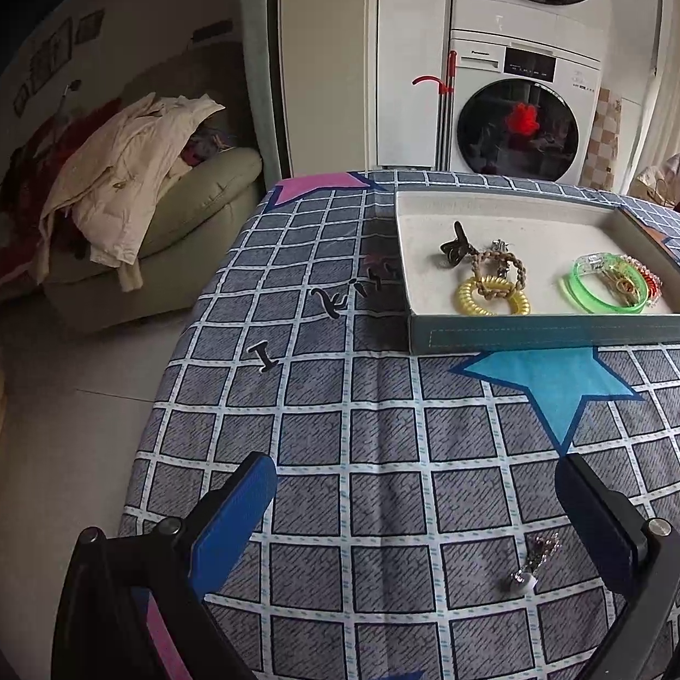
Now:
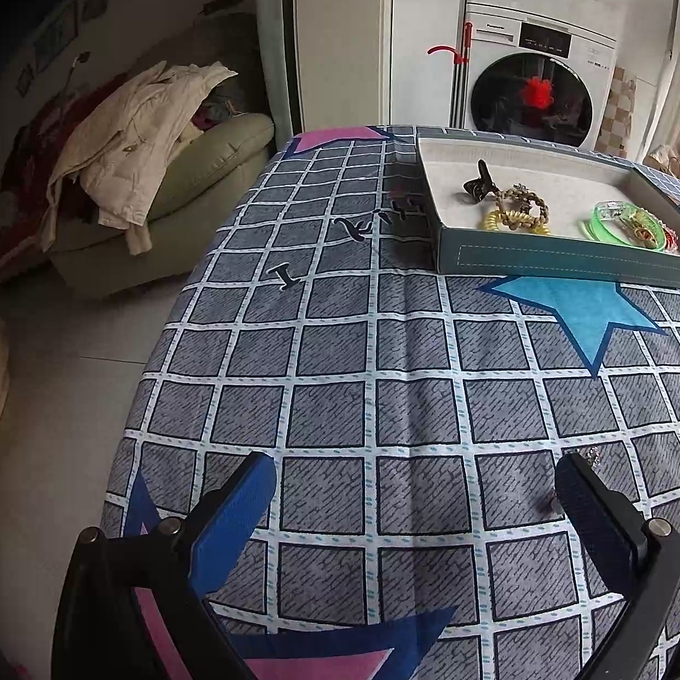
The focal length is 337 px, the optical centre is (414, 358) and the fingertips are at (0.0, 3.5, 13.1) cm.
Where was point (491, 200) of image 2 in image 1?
[468, 262]
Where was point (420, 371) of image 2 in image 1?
[391, 464]
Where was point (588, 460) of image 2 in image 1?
[549, 543]
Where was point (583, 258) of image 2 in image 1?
[559, 330]
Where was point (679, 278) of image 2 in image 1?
[661, 334]
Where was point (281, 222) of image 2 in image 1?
[260, 292]
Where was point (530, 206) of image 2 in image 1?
[507, 268]
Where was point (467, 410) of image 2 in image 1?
[433, 502]
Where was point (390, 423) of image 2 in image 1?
[363, 516]
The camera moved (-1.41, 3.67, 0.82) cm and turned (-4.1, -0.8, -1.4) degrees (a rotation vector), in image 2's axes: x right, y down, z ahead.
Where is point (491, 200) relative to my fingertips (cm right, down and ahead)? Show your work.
Same point in image 1: (468, 262)
Lens distortion: too large to triangulate
Depth by eye: about 27.4 cm
Right of the camera: about 6.9 cm
Down from the camera: about -14.2 cm
Offset = (right, down, depth) - fingertips = (6.9, -14.2, 27.4) - (0.0, 3.5, 13.1) = (6.9, -17.7, 14.3) cm
Between the fingers? no
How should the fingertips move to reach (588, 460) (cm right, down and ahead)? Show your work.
Same point in image 1: (549, 543)
Lens distortion: too large to triangulate
Depth by eye: about 14.0 cm
Right of the camera: about 8.2 cm
Down from the camera: about 4.8 cm
Offset = (right, down, depth) - fingertips = (8.2, 4.8, 14.0) - (0.0, 3.5, 13.1) = (8.2, 1.3, 0.9) cm
Between the fingers? no
